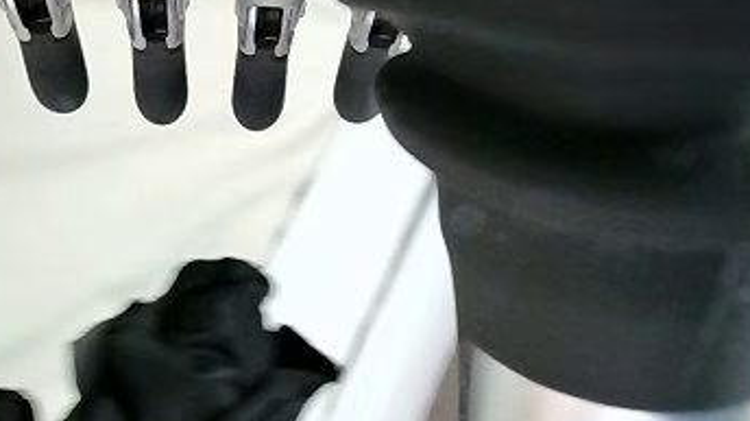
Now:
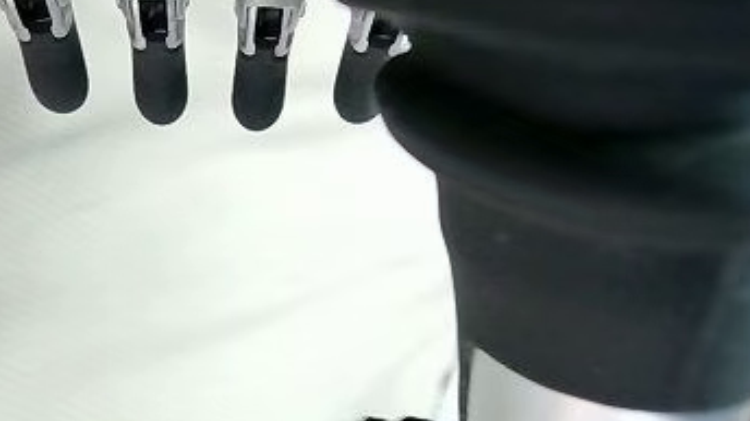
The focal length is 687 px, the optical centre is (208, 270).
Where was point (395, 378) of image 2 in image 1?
[224, 226]
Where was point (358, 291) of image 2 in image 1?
[183, 144]
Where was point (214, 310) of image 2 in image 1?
[33, 145]
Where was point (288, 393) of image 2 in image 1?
[110, 226]
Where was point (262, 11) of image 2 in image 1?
on the gripper
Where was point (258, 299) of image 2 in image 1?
[78, 140]
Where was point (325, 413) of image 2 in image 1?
[149, 248]
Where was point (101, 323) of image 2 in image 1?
out of view
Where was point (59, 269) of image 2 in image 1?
out of view
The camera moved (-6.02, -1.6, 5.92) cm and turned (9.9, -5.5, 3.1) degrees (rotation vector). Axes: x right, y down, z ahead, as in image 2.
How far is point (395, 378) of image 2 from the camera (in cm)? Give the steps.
In image 1: (224, 226)
Lens distortion: small
With the camera's turn undone = (224, 226) rotated by (-9.9, 5.5, -3.1) degrees = (291, 343)
Parallax in x = 291 − 395 = -104 px
Pixels from centre = 291 − 208 = 83 px
Depth = (focal length × move right − pixels from centre × move ahead) ÷ parallax = (687 × (-6.02) − 83 × 5.92) ÷ (-104) = (-4135.74 − 491.36) ÷ (-104) = -4627.1 ÷ (-104) = 44.5 cm
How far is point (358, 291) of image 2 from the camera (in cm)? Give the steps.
In image 1: (183, 144)
Lens distortion: small
With the camera's turn undone = (183, 144) rotated by (-9.9, 5.5, -3.1) degrees = (246, 264)
Parallax in x = 246 − 358 = -112 px
Pixels from centre = 246 − 208 = 38 px
Depth = (focal length × move right − pixels from centre × move ahead) ÷ parallax = (687 × (-6.02) − 38 × 5.92) ÷ (-112) = (-4135.74 − 224.96) ÷ (-112) = -4360.7 ÷ (-112) = 38.9 cm
